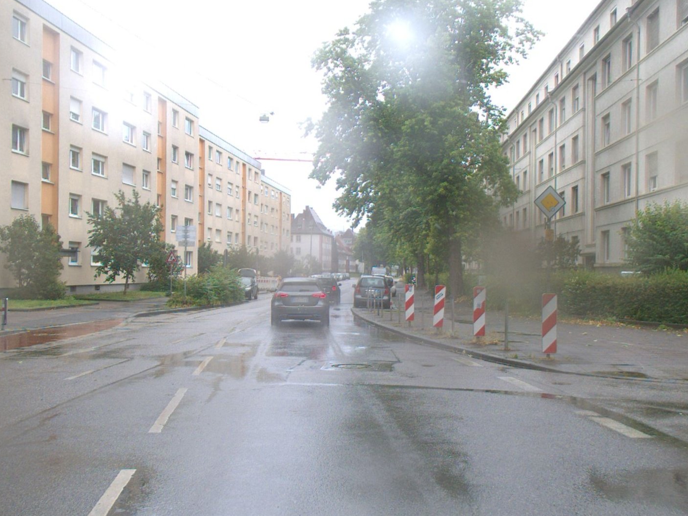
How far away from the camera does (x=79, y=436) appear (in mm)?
7105

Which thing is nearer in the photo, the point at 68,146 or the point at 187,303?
the point at 187,303

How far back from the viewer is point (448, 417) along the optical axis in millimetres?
16692

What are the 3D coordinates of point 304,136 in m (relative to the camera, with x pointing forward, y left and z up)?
(42.78, 2.15, 6.28)

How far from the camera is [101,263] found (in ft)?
168

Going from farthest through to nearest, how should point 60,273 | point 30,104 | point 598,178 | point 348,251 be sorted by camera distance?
point 598,178 → point 30,104 → point 60,273 → point 348,251

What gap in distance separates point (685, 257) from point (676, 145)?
1265 centimetres

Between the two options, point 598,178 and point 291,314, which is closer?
point 291,314

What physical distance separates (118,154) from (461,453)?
145 ft

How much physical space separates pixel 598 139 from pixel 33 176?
3120 centimetres

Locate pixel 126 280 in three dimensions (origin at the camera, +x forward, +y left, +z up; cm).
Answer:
(4802, 1338, -131)

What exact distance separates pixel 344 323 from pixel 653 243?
30.2 feet

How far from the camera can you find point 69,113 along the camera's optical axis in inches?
1827

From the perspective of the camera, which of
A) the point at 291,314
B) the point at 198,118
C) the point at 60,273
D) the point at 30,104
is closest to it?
the point at 291,314

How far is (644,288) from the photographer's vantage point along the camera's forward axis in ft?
70.8

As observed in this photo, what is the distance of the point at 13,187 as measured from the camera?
40155 mm

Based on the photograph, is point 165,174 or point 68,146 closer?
point 68,146

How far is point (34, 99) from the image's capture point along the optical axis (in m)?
42.1

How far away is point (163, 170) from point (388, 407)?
44686 millimetres

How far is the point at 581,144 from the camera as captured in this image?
160ft

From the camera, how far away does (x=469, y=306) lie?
55.6ft

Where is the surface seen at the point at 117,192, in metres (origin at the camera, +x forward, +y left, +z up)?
(53.31, 15.46, 4.26)

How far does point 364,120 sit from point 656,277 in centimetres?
2153
